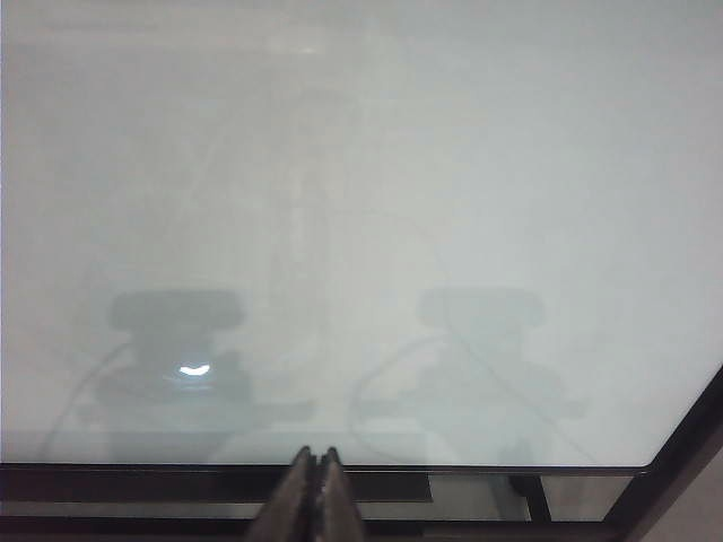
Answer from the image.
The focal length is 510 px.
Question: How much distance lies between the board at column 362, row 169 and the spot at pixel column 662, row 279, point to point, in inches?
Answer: roughly 9.3 inches

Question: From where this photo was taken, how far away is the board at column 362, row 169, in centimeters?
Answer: roughly 30.3 centimeters

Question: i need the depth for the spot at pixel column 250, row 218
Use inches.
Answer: roughly 12.6 inches

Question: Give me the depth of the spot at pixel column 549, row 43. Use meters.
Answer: roughly 0.263 meters

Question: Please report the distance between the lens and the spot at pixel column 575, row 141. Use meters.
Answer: roughly 0.299 meters

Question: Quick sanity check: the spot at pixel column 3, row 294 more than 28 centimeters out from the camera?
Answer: yes

